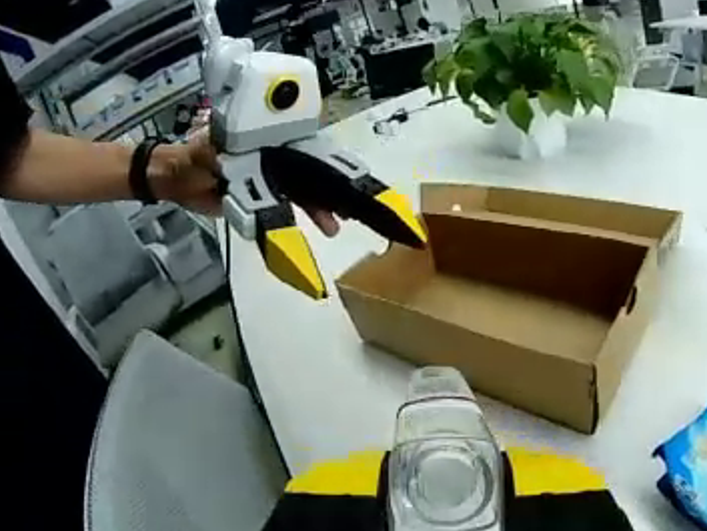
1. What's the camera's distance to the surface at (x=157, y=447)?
Around 12.8 inches
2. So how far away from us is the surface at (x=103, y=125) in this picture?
Around 116.0 inches
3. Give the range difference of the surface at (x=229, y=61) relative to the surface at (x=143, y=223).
Around -83.7 inches
